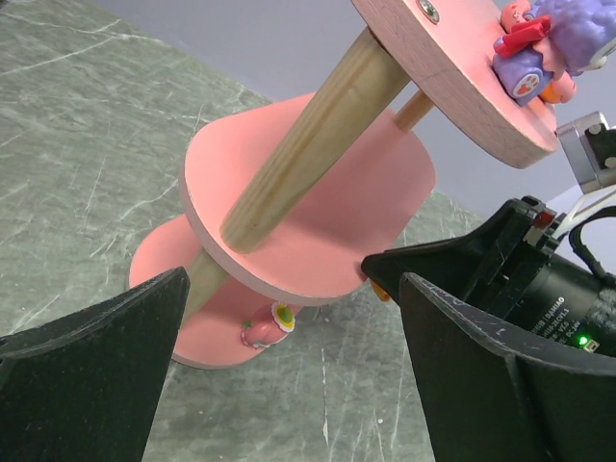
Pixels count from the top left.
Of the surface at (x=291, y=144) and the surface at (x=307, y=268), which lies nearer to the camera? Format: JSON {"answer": "surface at (x=291, y=144)"}
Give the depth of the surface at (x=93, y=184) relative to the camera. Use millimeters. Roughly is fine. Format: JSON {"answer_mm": 433}
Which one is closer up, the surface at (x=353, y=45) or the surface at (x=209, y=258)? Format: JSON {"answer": "surface at (x=353, y=45)"}
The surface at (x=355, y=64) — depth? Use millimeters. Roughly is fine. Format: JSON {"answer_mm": 159}
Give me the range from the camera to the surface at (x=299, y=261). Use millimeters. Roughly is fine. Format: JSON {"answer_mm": 272}
